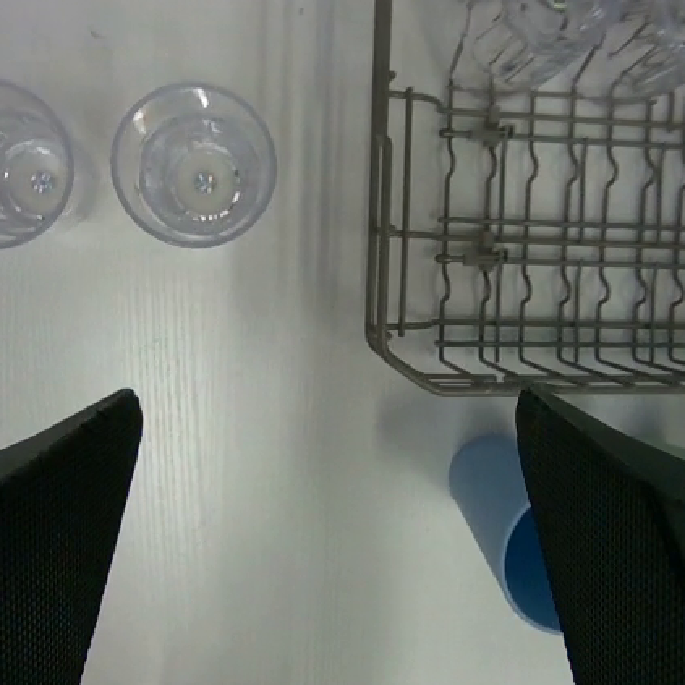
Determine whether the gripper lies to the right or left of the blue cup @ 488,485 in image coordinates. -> left
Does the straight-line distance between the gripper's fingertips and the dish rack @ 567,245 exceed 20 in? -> no
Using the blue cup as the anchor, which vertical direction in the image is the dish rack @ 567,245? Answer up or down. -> up
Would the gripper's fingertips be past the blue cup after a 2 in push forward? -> no
